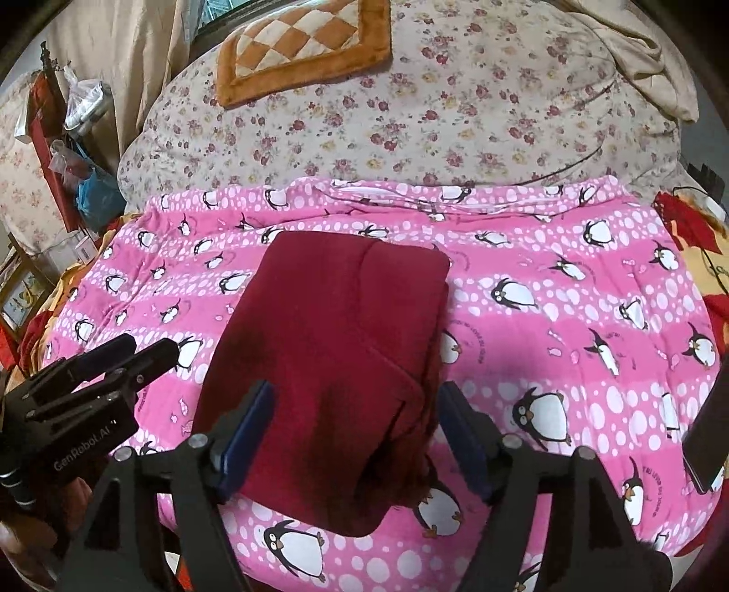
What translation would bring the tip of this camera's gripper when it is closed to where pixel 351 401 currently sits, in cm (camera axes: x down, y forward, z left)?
(1.7, 3.1, 0.2)

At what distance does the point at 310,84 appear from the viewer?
0.41 meters

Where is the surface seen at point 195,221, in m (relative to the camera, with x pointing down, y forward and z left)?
(-0.210, 0.553, 0.365)

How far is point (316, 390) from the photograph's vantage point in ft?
0.57

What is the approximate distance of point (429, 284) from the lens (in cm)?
20.0

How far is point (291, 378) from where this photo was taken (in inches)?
7.26

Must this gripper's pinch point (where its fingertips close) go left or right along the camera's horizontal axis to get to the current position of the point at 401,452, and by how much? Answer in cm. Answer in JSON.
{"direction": "right", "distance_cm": 2.6}

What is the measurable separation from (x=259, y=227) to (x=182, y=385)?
1.186 ft

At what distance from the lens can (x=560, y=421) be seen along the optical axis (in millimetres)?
157

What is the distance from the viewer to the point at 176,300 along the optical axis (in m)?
0.39

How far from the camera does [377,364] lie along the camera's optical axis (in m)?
0.17

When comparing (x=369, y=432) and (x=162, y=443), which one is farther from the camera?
(x=162, y=443)

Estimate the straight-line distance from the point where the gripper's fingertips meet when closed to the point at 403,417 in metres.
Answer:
0.04

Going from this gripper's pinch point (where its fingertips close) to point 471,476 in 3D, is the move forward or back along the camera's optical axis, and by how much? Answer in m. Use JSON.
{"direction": "back", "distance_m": 0.059}

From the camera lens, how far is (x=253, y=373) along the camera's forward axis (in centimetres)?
19.8

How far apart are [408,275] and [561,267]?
23.2 cm

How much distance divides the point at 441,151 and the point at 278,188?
309 mm

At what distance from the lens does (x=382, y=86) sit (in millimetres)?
389

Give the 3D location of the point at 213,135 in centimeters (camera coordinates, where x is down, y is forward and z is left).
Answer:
(-42.0, 50.8, 33.0)

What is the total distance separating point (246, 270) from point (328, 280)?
0.23 meters

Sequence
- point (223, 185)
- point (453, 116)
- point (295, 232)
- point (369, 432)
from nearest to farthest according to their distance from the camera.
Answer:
point (369, 432) → point (295, 232) → point (453, 116) → point (223, 185)

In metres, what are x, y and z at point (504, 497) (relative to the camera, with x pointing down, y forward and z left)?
(0.046, 0.050, -0.038)

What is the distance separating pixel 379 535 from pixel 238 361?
0.560 feet

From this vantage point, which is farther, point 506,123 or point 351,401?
point 506,123

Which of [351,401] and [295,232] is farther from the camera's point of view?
[295,232]

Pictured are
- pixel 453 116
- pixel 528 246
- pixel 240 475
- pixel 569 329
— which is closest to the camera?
pixel 240 475

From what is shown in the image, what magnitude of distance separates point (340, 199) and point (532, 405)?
0.41m
